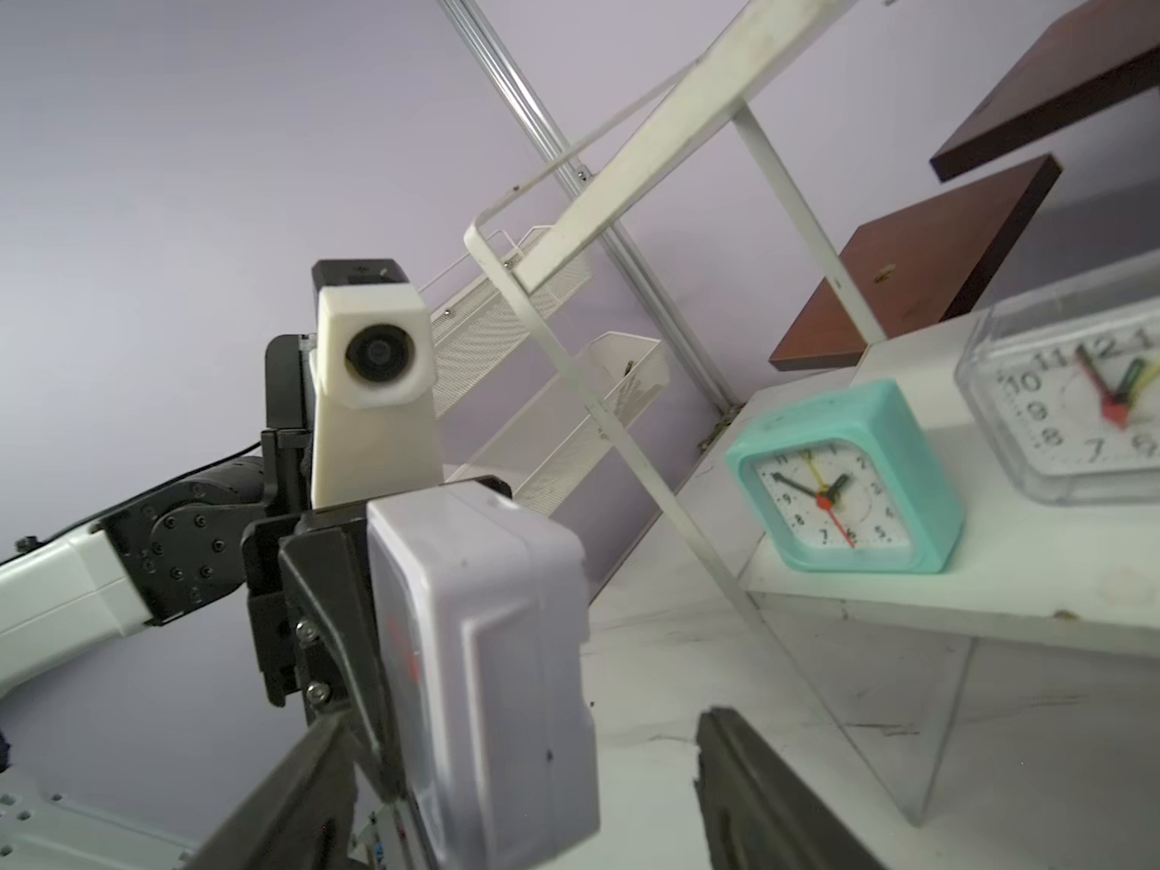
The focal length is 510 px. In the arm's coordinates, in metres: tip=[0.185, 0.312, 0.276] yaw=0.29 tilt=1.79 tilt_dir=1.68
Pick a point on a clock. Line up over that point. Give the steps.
Clock: pixel (837, 468)
Where the gripper would land: (524, 739)
Error right in the picture: about 0.108 m
Error up in the picture: about 0.102 m
Picture right, in the arm's axes = (cos(yaw), sin(yaw)) = (cos(0.29), sin(0.29)) = (0.958, 0.286)
Picture up, in the arm's axes = (-sin(yaw), cos(yaw)) = (-0.286, 0.958)
Move = error right * picture right + error up * picture up = 0.108 * (0.958, 0.286) + 0.102 * (-0.286, 0.958) = (0.074, 0.129) m
New position = tip + move = (0.185, 0.312) + (0.074, 0.129) = (0.259, 0.441) m
Length of the move = sqrt(0.074^2 + 0.129^2) = 0.149 m
Already lined up (within 0.02 m)? 0.149 >= 0.02, so no
